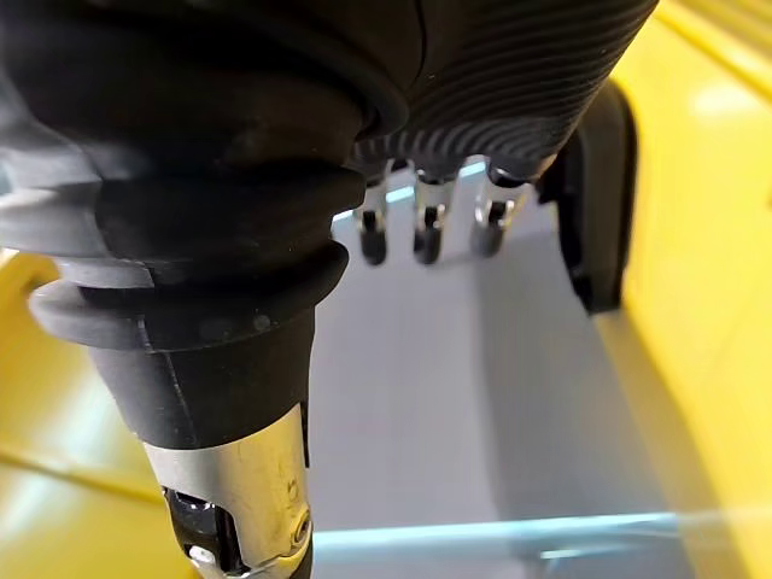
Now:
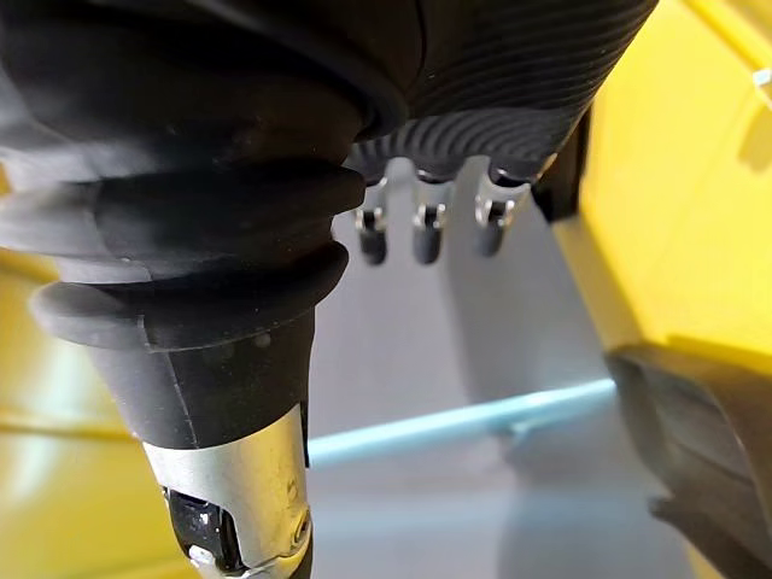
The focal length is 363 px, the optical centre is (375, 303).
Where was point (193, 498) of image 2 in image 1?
on the gripper
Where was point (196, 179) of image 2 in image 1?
on the gripper
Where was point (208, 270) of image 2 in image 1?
on the gripper
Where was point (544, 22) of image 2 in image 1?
on the gripper
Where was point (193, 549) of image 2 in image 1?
on the gripper
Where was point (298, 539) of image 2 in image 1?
on the gripper
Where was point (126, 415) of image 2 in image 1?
on the gripper
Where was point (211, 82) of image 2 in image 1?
on the gripper
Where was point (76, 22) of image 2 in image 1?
on the gripper
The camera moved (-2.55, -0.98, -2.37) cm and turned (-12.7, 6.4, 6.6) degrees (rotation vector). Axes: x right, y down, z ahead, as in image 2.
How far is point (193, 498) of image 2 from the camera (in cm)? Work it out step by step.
Same point in image 1: it moves with the camera, so can't triangulate
Depth by eye ≈ 8.1 cm
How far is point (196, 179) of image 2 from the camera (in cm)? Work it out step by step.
Same point in image 1: it moves with the camera, so can't triangulate
Depth by eye ≈ 4.8 cm
